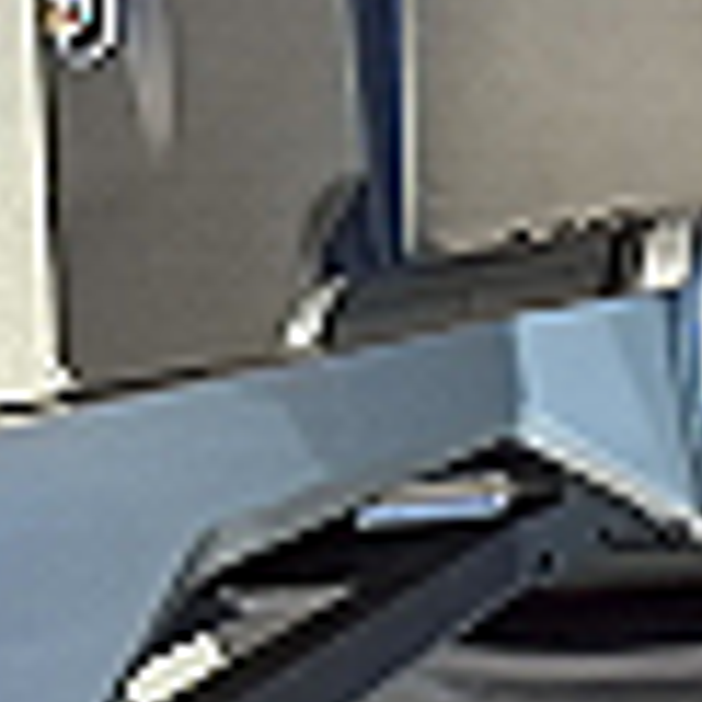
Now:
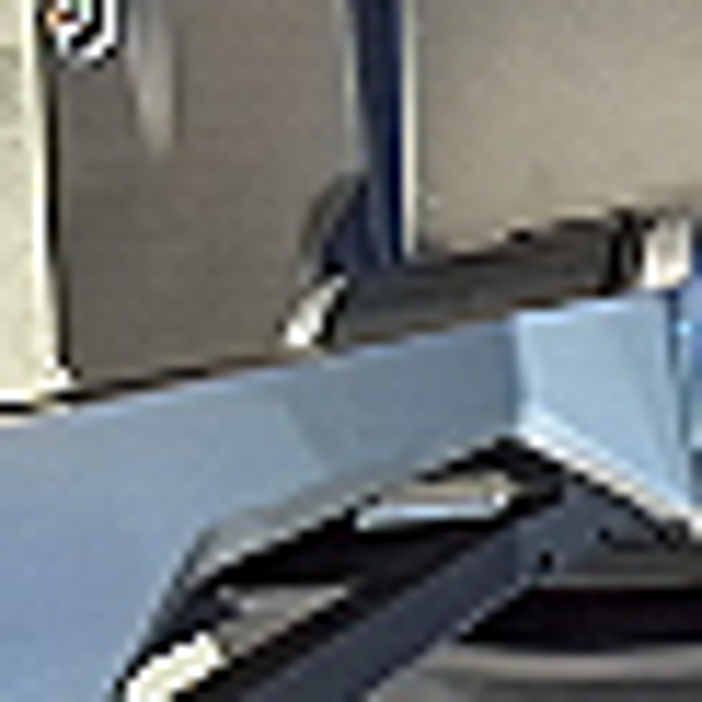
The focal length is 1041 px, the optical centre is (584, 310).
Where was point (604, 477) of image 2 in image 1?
[602, 478]
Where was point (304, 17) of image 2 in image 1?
[305, 18]
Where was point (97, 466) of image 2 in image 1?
[103, 468]
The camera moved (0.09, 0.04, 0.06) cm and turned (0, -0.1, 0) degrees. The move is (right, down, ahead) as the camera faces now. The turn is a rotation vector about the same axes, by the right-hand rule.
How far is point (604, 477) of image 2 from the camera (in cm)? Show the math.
In image 1: (602, 478)
Lens distortion: small
Corrected for the turn = (602, 478) rotated by (0, 0.1, 0) degrees = (604, 478)
Parallax in y = 478 − 477 = 1 px, too small to triangulate
Depth ≈ 29.0 cm
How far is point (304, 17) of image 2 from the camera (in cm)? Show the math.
In image 1: (305, 18)
Lens distortion: small
Corrected for the turn = (305, 18) rotated by (0, 0.1, 0) degrees = (307, 18)
Parallax in x = 307 − 304 = 3 px, too small to triangulate
Depth ≈ 51.9 cm
